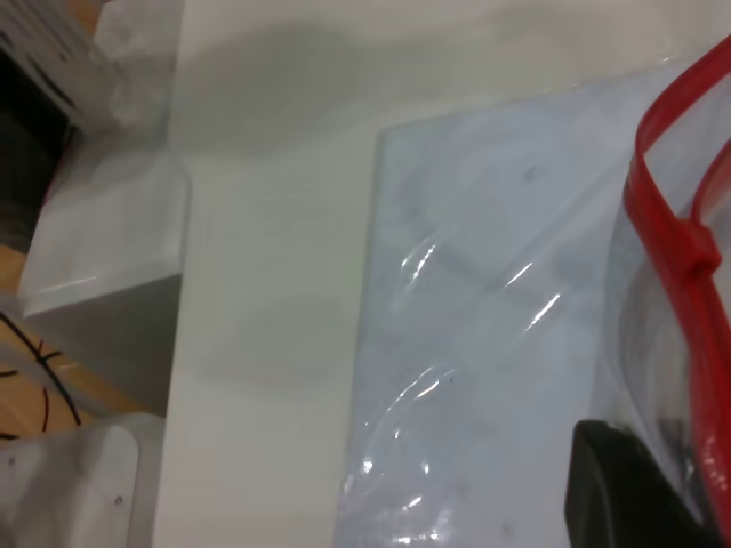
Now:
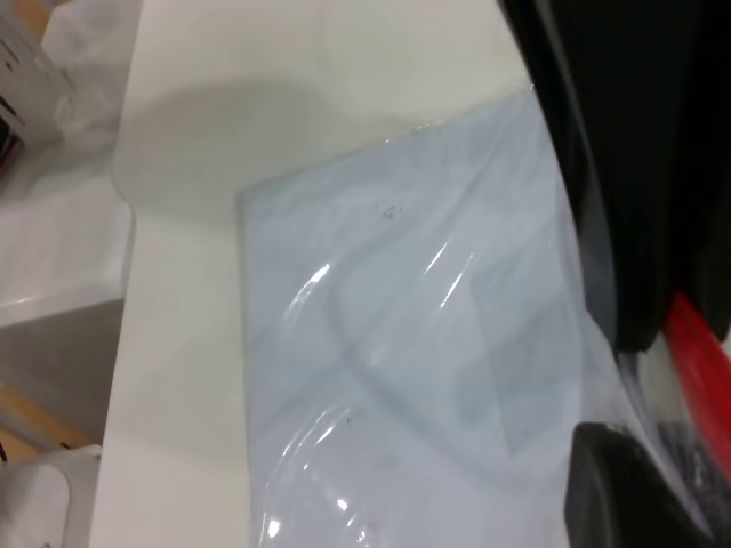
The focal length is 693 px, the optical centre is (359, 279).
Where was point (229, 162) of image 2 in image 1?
[273, 125]
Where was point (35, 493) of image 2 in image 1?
[108, 452]
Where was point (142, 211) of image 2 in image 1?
[196, 174]
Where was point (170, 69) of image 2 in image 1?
[216, 44]
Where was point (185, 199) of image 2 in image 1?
[235, 160]
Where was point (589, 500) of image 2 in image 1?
on the gripper
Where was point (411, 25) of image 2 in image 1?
out of view
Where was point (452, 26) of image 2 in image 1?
out of view
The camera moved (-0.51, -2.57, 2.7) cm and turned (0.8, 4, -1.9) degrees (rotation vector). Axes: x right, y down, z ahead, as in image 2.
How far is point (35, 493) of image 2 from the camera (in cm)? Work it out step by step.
In image 1: (108, 452)
Lens distortion: small
Without the rotation = (108, 452) rotated by (-0.8, -4, 1.9) degrees = (45, 458)
Disparity in y = 458 - 493 = -35 px
Pixels from centre = 458 - 279 = 179 px
Depth = (focal length × move down - pixels from centre × move ahead) / disparity = (693 × (-2.57) - 179 × 2.7) / (-35) = (-1781.01 - 483.3) / (-35) = -2264.31 / (-35) = 64.7 cm
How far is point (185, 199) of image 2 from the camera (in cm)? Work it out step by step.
In image 1: (235, 160)
Lens distortion: small
Without the rotation = (235, 160) rotated by (-0.8, -4, 1.9) degrees = (189, 163)
Disparity in y = 163 - 199 = -36 px
Pixels from centre = 163 - 279 = -116 px
Depth = (focal length × move down - pixels from centre × move ahead) / disparity = (693 × (-2.57) - (-116) × 2.7) / (-36) = (-1781.01 - (-313.2)) / (-36) = -1467.81 / (-36) = 40.8 cm
